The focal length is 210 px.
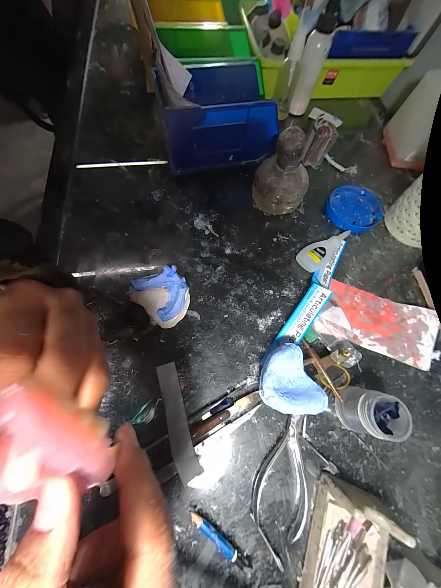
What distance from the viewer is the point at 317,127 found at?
0.32 meters

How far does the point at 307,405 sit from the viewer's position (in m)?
0.19

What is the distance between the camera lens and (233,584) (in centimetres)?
17.9

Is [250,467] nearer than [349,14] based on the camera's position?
Yes

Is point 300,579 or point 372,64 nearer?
point 300,579

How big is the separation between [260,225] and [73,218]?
26.8 centimetres

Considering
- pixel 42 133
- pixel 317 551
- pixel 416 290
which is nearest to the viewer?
pixel 317 551

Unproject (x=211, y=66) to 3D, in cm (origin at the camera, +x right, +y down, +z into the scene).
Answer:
(-1.3, -34.4, 31.6)

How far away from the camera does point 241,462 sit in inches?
8.26

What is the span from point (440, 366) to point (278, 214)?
0.28m

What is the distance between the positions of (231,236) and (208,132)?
0.477 ft

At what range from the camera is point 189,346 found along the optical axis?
9.70 inches

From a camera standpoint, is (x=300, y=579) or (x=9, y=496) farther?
(x=300, y=579)

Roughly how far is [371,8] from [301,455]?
659 millimetres

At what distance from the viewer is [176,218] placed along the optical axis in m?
0.31

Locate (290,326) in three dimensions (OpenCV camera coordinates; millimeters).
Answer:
(83, 38, 249)

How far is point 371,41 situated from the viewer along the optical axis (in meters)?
0.36

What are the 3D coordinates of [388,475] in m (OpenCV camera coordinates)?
(0.171, 0.185, 0.213)

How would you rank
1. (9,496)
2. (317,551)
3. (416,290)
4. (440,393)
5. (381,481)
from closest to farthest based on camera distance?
(9,496), (317,551), (381,481), (440,393), (416,290)

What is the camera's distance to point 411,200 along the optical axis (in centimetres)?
27.7

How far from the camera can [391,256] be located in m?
0.31

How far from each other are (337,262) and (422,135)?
0.809 ft

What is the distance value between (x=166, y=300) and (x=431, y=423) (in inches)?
12.86
